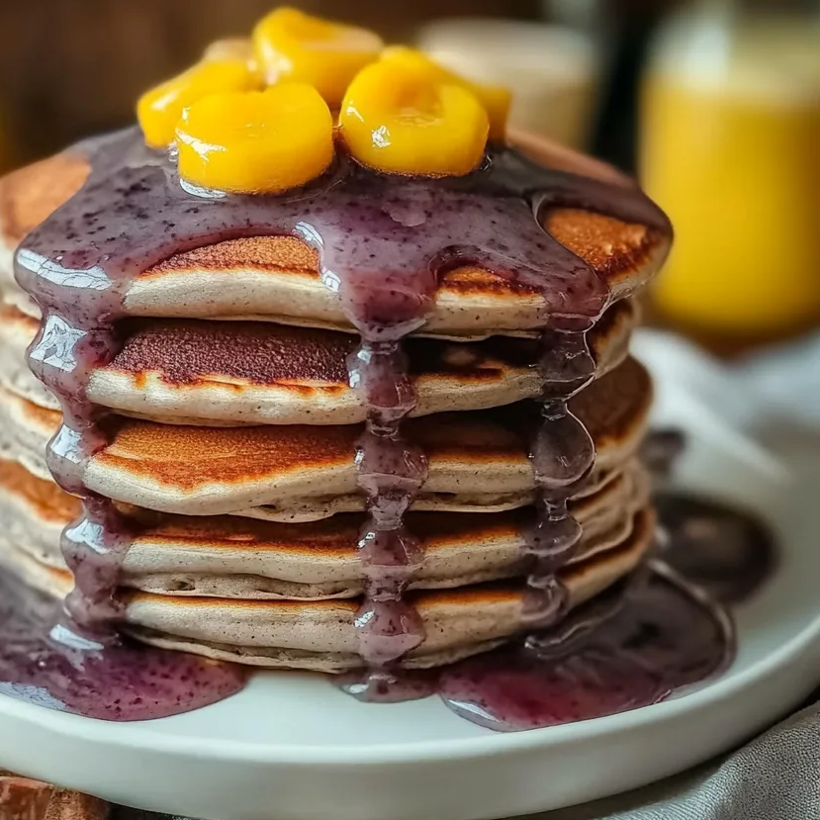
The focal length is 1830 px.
d(the pancake near (296, 261), point (415, 528)):
5.3 cm
measured depth of the pancake near (296, 261):
30.9 cm
the yellow mango chunk near (255, 138) distance to camera:
31.5 cm
the stack of pancakes near (293, 438) camera range:
31.7 cm
